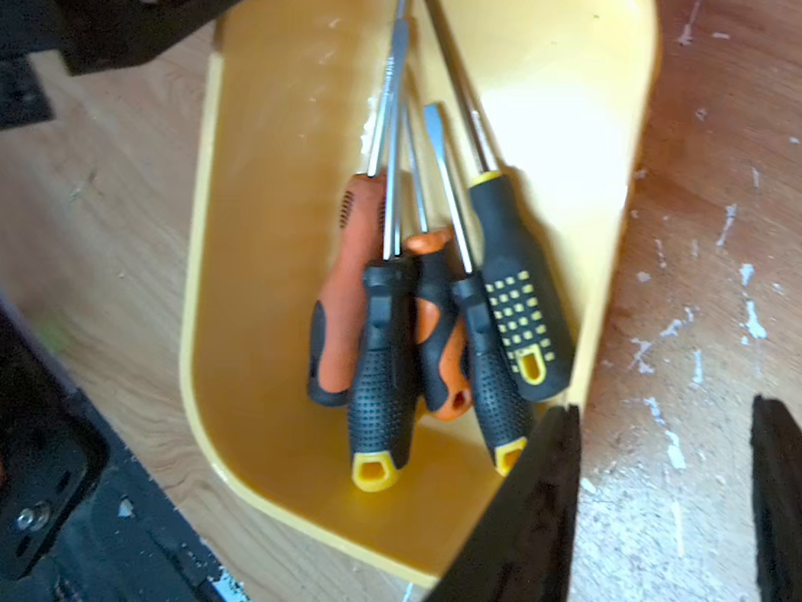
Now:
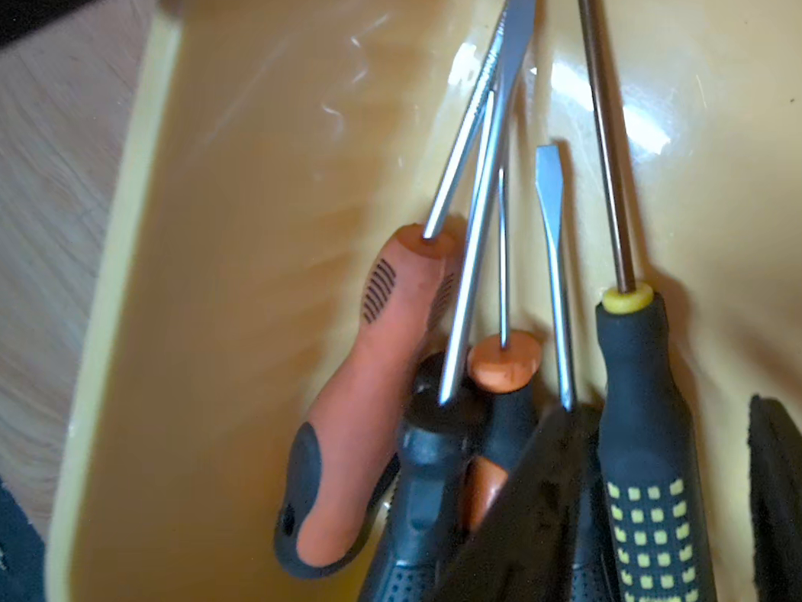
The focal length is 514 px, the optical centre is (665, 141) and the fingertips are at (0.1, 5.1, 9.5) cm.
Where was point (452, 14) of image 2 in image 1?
[365, 45]
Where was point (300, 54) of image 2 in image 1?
[291, 76]
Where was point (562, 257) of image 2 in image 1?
[448, 165]
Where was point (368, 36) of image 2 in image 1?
[325, 62]
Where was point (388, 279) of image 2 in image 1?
[349, 199]
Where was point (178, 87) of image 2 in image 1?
[225, 94]
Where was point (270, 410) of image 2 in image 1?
[296, 306]
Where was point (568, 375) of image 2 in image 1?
[466, 248]
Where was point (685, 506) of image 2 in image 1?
[532, 287]
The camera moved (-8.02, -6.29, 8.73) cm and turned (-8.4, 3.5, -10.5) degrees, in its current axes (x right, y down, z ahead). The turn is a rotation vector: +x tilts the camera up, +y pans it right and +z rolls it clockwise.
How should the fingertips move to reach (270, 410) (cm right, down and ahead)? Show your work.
Match in image 1: (296, 306)
Lens distortion: small
Corrected for the turn = (296, 306) rotated by (8.4, -3.5, 10.5) degrees = (239, 159)
Shift in y = 159 - 410 = -251 px
Pixels from centre = 159 - 141 = 18 px
Depth = (focal length × move down - pixels from centre × move ahead) / shift = (514 × (-6.29) - 18 × 8.73) / (-251) = (-3233.06 - 157.14) / (-251) = -3390.2 / (-251) = 13.5 cm
Right of the camera ≈ -10.4 cm
Down from the camera ≈ 6.6 cm
Offset = (right, down, depth) - fingertips = (-10.4, 6.6, 13.5) - (0.1, 5.1, 9.5) = (-10.5, 1.5, 4.0) cm
Between the fingers? no
